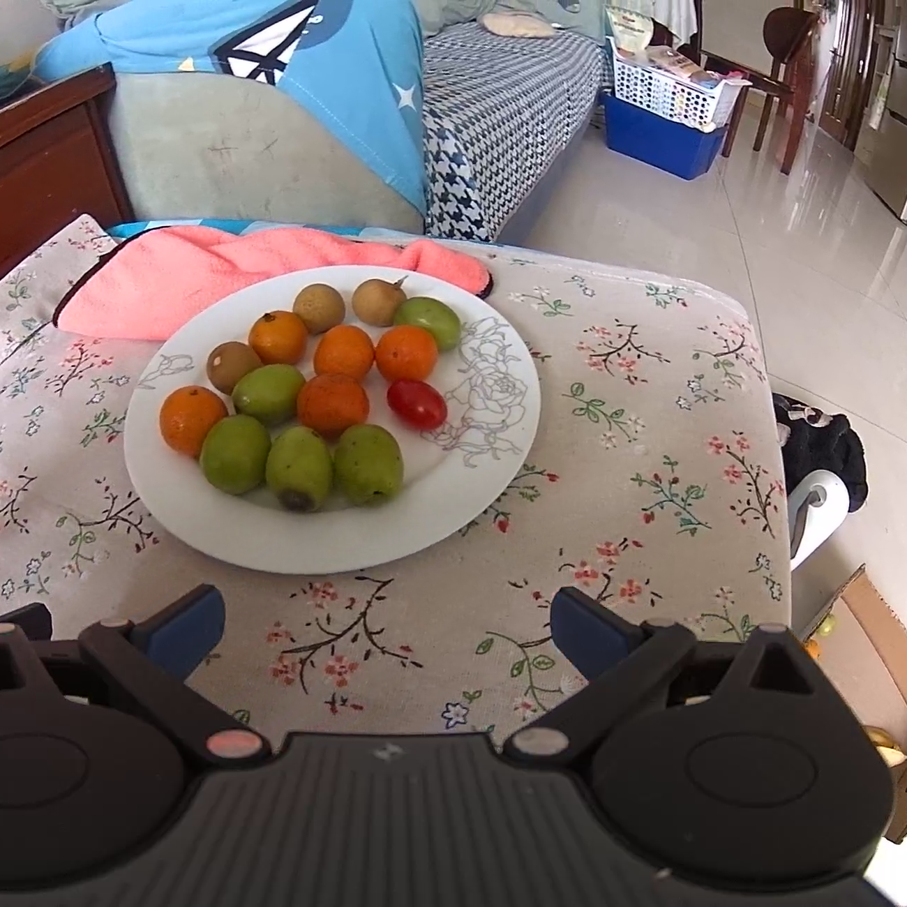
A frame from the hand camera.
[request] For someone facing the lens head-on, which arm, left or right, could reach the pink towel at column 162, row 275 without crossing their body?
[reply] right
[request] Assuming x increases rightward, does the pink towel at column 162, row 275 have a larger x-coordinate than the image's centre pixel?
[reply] no
